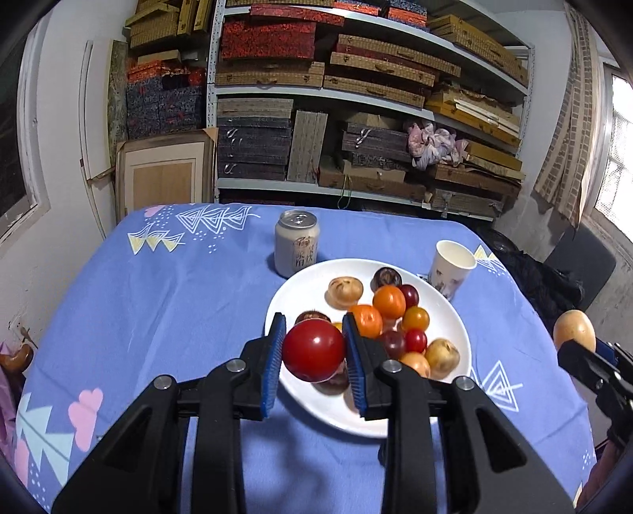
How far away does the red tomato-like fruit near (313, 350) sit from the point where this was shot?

Approximately 0.101 m.

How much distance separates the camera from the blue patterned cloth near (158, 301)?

Approximately 0.293 m.

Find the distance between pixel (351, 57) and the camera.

Approximately 0.837 m.

